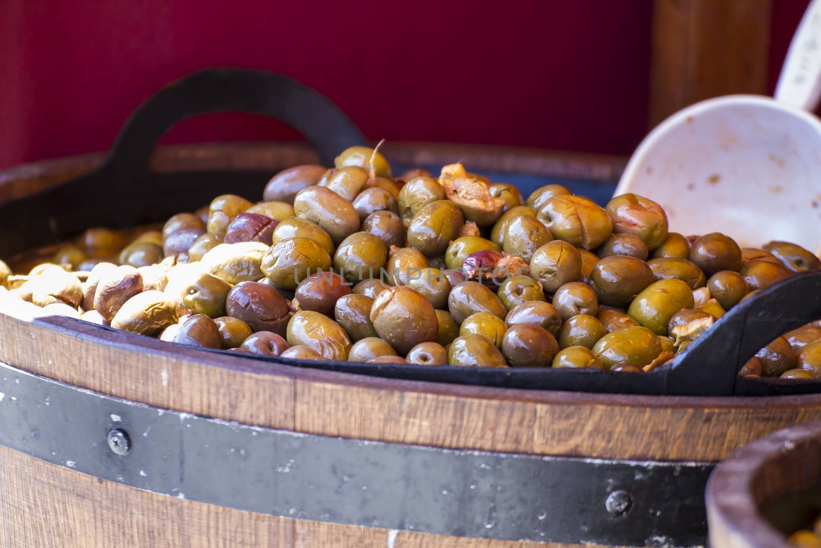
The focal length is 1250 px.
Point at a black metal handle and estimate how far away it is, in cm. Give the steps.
Location: (231, 98)
Opposite edges: (122, 127), (334, 105)
Size in pixels = √((334 − 122)² + (127 − 105)²) = 213 px
True size ≈ 11.0 cm
Distance from the camera = focal length × true size / size in pixels = 1250 × 11.0 / 213 = 64.6 cm
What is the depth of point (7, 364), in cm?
39.4
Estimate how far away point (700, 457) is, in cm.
35.6
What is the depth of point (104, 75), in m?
0.648
